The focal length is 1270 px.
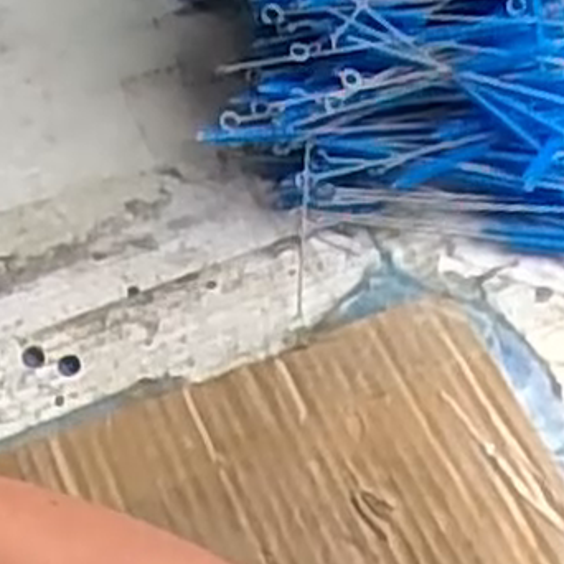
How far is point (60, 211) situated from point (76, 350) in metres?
0.068

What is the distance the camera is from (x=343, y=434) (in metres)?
0.476

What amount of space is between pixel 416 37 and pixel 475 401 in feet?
0.499

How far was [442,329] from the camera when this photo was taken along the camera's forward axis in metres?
0.501

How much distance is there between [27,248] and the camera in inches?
20.35

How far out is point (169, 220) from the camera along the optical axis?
1.737ft

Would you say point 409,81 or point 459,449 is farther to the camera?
point 409,81

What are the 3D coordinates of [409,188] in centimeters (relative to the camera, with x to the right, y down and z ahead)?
(5.3, -3.9, 53.0)

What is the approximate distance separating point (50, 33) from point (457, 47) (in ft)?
0.632

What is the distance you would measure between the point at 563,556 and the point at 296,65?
0.215m

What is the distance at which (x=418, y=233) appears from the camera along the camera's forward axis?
20.86 inches

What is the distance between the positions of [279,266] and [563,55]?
0.151 meters

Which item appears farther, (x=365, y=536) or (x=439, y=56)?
(x=439, y=56)

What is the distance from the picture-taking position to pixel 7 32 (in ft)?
1.915

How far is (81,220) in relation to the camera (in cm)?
52.6

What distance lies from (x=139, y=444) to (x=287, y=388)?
2.37 inches

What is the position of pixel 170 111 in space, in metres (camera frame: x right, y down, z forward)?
(-0.050, -0.077, 0.563)

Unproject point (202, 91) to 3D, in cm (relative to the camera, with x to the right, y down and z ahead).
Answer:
(-3.6, -8.6, 56.7)

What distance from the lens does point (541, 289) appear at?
0.521 metres

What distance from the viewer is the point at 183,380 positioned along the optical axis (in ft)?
1.600
